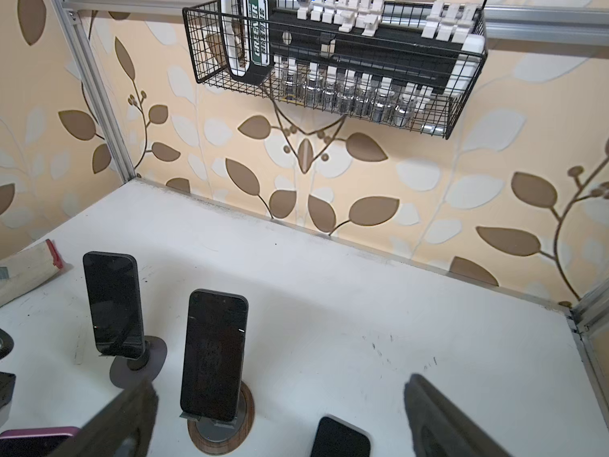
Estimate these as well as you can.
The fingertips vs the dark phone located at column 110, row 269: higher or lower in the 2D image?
In the 2D image, the fingertips appear lower than the dark phone located at column 110, row 269.

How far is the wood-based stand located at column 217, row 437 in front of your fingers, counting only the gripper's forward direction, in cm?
Looking down the gripper's axis, the fingertips are behind the wood-based stand located at column 217, row 437 by 14.6 cm.

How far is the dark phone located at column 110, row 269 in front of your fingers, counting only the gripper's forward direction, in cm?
Looking down the gripper's axis, the fingertips are behind the dark phone located at column 110, row 269 by 23.8 cm.

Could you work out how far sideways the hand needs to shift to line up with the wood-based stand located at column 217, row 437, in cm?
The side-to-side move that centers the gripper on the wood-based stand located at column 217, row 437 is 7.9 cm left.

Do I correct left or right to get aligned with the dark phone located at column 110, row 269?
In the photo, the dark phone located at column 110, row 269 is found to the left of the gripper.

